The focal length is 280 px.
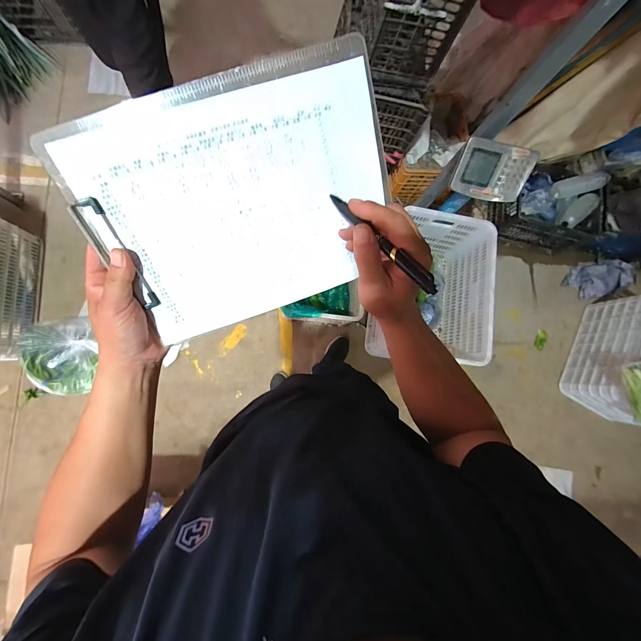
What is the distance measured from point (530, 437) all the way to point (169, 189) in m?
2.080

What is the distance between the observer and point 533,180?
1.612 meters

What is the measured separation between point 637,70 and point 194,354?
226.0 cm

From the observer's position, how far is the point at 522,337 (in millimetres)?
1680

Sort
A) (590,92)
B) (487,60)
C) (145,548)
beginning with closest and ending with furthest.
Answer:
(145,548) < (590,92) < (487,60)

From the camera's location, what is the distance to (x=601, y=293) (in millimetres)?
1774

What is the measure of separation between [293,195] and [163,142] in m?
0.125

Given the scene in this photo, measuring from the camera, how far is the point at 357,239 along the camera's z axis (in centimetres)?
26.6

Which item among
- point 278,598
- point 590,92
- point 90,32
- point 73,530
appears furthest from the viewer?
point 590,92

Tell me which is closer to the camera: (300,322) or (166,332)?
(166,332)

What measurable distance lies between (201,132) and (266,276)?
0.481 feet

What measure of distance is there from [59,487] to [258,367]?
3.801ft

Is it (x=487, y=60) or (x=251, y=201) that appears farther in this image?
(x=487, y=60)

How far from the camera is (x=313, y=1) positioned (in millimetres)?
1749

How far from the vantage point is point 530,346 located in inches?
65.76

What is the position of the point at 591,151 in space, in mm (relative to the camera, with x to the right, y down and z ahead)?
(1504, -936, 1575)

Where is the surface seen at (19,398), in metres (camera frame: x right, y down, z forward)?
(-1.395, 0.360, 1.313)

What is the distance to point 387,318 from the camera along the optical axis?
32.4 cm

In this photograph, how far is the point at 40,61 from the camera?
1485 mm

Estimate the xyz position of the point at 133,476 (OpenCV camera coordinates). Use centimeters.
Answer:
(-21.6, 18.0, 32.7)

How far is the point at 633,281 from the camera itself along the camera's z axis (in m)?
1.822

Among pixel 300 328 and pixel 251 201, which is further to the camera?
pixel 300 328

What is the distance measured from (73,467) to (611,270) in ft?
8.663
